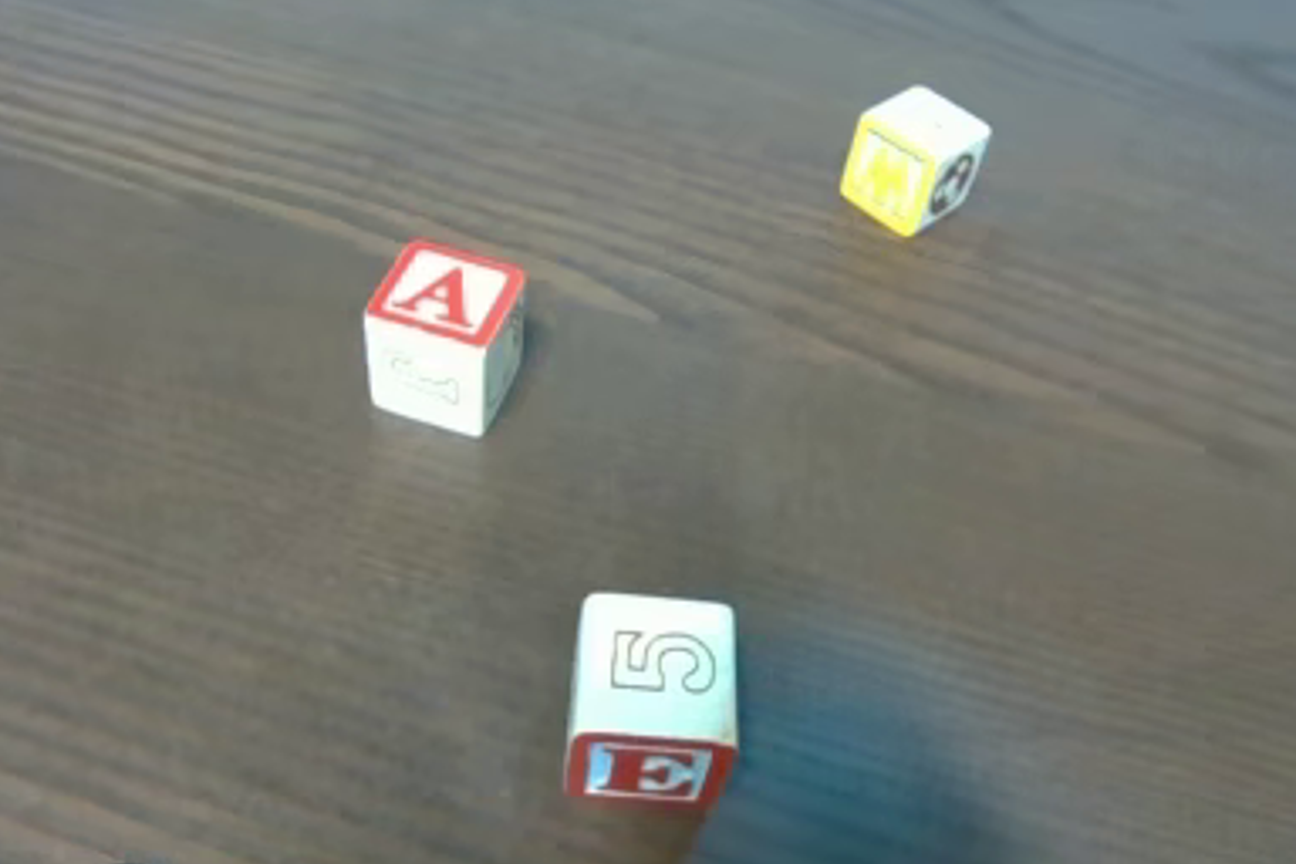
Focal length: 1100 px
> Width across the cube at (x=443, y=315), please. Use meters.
From the image, the width of the cube at (x=443, y=315) is estimated at 0.039 meters.
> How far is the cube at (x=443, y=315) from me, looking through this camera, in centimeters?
From the lens, the cube at (x=443, y=315) is about 25.1 centimeters away.
